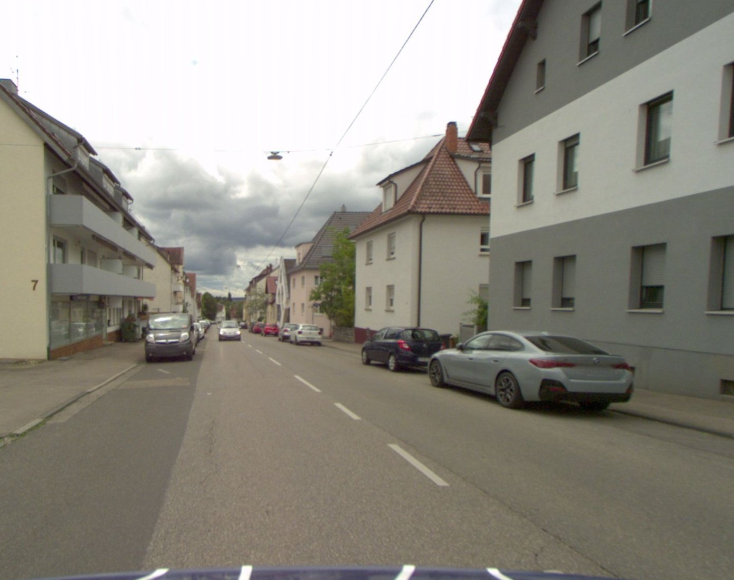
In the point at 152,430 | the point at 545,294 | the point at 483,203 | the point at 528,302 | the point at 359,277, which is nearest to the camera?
the point at 152,430

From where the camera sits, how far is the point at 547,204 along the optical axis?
15912mm

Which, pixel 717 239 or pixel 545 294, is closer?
pixel 717 239

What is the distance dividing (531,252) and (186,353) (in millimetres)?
12174

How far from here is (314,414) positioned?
27.4ft

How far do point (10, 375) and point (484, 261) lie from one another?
21.9 meters

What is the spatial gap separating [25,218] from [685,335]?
1997 centimetres

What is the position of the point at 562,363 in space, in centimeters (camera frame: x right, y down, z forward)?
(308, 127, 903)

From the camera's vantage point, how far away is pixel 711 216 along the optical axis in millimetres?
11460

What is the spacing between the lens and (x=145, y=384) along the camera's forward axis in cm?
1178

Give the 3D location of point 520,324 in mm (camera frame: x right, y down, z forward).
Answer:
(4529, 1158, 16895)

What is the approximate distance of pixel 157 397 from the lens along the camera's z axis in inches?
380

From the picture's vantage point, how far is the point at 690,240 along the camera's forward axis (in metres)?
11.8

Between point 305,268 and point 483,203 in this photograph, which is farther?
point 305,268

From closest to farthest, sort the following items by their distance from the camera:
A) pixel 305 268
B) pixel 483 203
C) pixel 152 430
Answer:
pixel 152 430 < pixel 483 203 < pixel 305 268

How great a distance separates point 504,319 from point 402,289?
373 inches

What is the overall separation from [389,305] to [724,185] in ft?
60.4

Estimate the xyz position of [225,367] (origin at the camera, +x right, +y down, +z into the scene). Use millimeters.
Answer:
(-4979, 2689, 15888)

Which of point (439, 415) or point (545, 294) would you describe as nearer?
point (439, 415)

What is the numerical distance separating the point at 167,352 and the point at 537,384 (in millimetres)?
13083

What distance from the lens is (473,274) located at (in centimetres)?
2634

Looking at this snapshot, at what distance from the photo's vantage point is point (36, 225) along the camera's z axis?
52.6 feet

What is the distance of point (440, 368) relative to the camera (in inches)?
477
